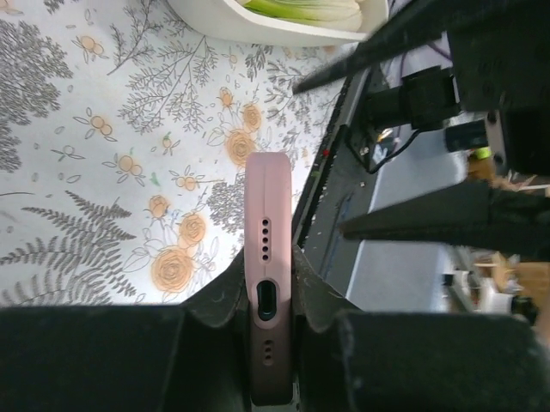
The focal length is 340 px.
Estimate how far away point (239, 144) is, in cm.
36.1
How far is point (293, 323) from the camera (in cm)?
8.4
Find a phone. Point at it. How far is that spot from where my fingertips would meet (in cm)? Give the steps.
Where the fingertips would meet: at (271, 252), depth ≈ 14.9 cm
Phone: at (268, 175), depth ≈ 8.4 cm
Forward = object depth − fingertip depth = 8.4 − 14.9 = -6.5 cm
Right of the fingertips ≈ 0.0 cm
Down from the fingertips ≈ -2.8 cm
Total distance = √(forward² + right² + down²) = √((-6.5)² + 0.0² + (-2.8)²) = 7.1 cm
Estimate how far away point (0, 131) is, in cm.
21.3
